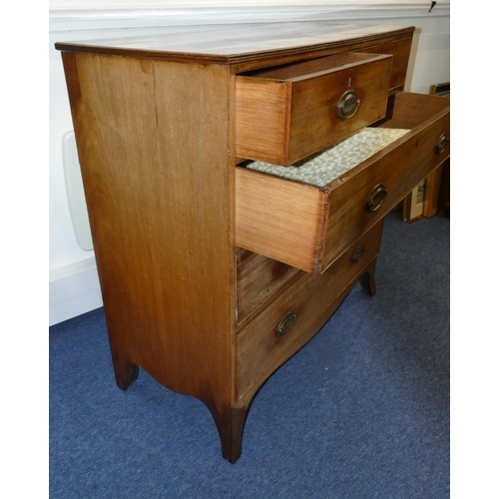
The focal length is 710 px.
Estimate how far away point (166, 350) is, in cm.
254.9
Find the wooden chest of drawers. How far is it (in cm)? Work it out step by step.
Location: (230, 217)
Endpoints: (125, 387), (319, 22)
Span in pixels = √((319 − 125)² + (387 − 22)²) = 413 px
Real span ≈ 127.5 cm
Distance = focal length × real span / span in pixels = 710 × 127.5 / 413 = 219.2 cm
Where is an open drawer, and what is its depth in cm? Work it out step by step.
Location: (343, 198)
Endpoints: (246, 248), (449, 124)
Span in pixels = √((449 − 246)² + (248 − 124)²) = 238 px
Real span ≈ 67.8 cm
Distance = focal length × real span / span in pixels = 710 × 67.8 / 238 = 202.3 cm
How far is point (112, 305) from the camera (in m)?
2.641
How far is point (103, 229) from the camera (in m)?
2.450
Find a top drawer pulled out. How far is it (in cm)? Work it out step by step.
Location: (307, 104)
Endpoints: (236, 132), (389, 74)
Span in pixels = √((389 − 236)² + (132 − 74)²) = 164 px
Real span ≈ 44.4 cm
Distance = focal length × real span / span in pixels = 710 × 44.4 / 164 = 192.2 cm
